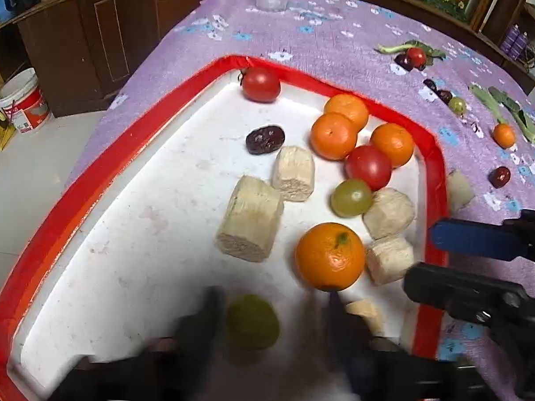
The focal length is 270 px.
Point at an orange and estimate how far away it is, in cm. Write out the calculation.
Location: (329, 254)
Edges: (294, 256), (364, 256)
Span in pixels = 364 − 294 = 70 px
Real span ≈ 3.4 cm
Distance from the camera = focal length × real span / span in pixels = 270 × 3.4 / 70 = 13.1 cm
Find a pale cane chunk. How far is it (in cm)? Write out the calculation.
Location: (253, 215)
Edges: (239, 257), (264, 182)
Span in pixels = √((264 − 239)² + (257 − 182)²) = 79 px
Real span ≈ 4.0 cm
Distance from the camera = focal length × real span / span in pixels = 270 × 4.0 / 79 = 13.7 cm
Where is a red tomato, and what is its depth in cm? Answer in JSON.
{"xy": [368, 165], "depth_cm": 16.2}
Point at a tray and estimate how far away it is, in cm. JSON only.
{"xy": [125, 257], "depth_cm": 13.4}
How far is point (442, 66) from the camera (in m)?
0.362
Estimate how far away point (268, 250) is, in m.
0.135
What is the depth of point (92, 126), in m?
1.164
